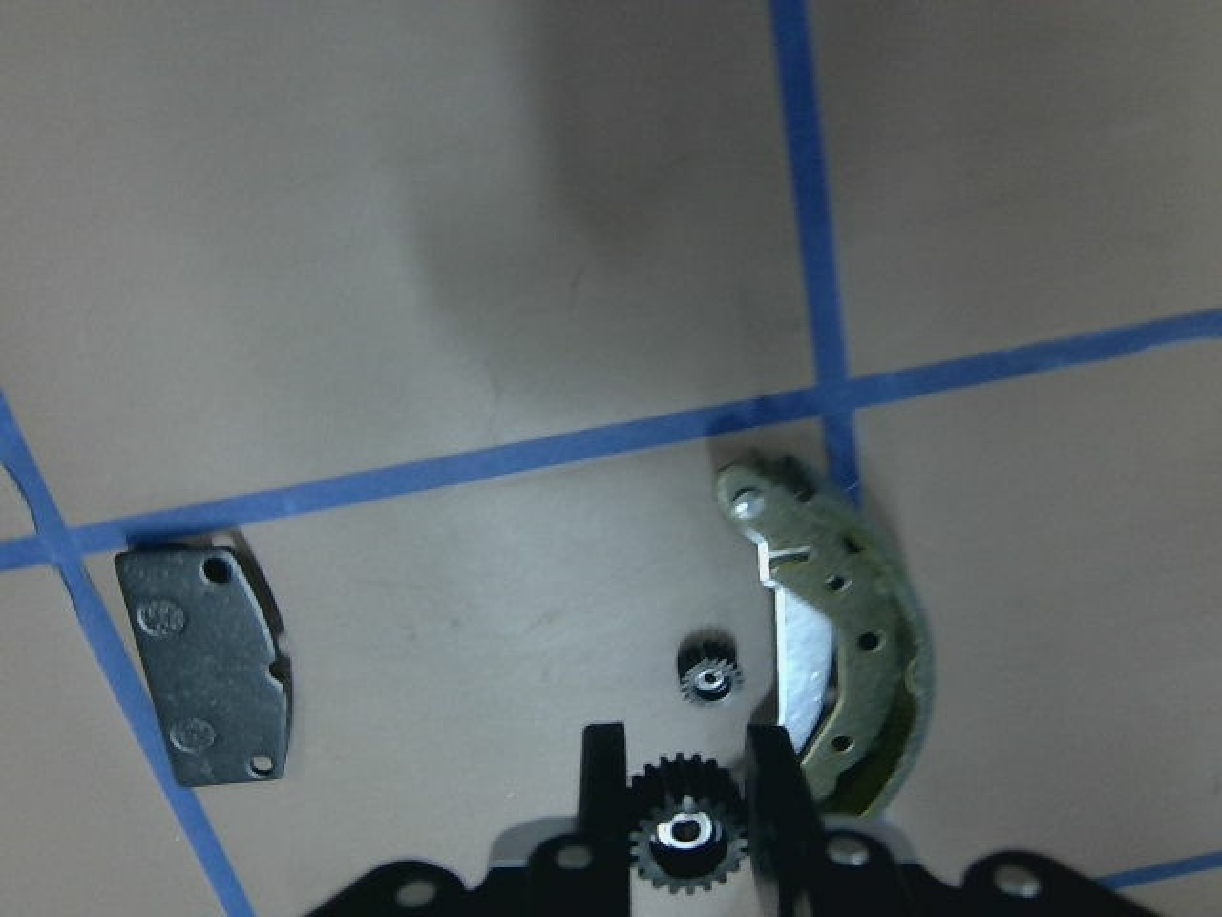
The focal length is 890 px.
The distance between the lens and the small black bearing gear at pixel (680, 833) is 15.6 cm.
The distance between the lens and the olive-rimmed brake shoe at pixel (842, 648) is 28.5 cm.
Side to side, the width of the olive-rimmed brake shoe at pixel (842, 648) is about 4.6 cm.
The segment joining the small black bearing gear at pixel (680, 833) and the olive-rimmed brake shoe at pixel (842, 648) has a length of 14.3 cm.
